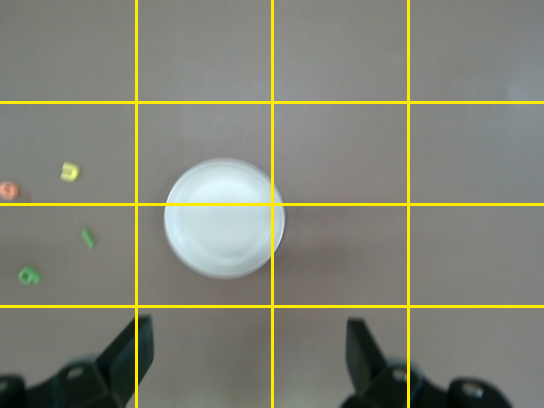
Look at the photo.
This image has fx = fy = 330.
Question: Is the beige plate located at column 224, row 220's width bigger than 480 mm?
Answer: nope

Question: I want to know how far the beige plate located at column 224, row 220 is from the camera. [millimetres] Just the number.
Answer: 565

